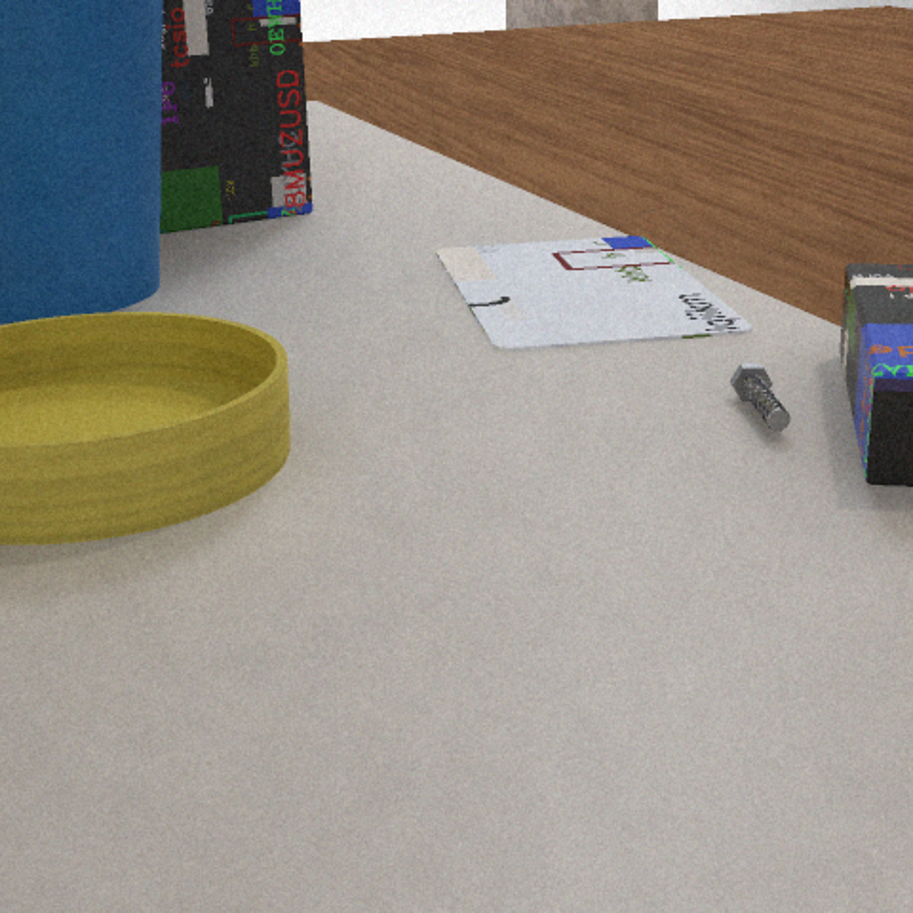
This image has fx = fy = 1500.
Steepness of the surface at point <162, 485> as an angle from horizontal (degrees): 88
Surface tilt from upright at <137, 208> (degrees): 6
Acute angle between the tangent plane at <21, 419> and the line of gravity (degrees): 90
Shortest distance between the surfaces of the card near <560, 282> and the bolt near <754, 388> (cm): 4
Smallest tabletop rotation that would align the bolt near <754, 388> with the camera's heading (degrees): 2
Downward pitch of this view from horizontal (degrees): 22
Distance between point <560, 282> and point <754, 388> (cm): 9
